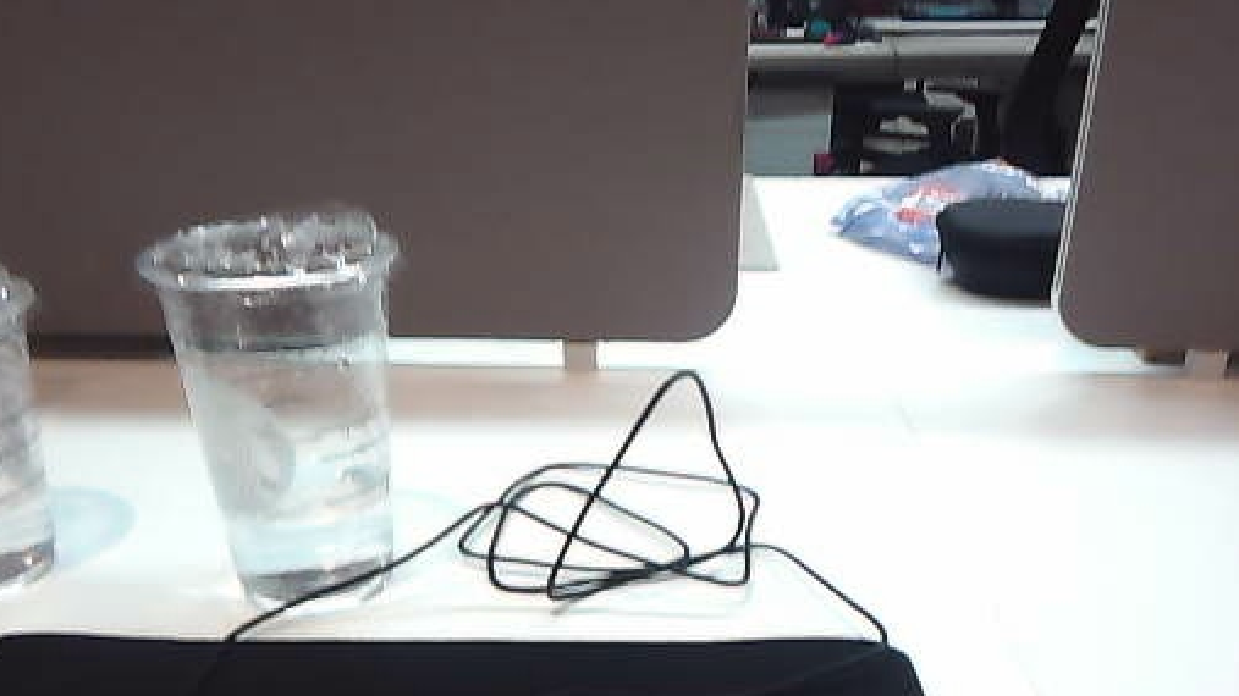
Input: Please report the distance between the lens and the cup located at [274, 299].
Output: about 39.5 cm
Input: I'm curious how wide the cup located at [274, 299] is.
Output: about 7.7 cm
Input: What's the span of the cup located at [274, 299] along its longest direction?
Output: about 14.8 cm
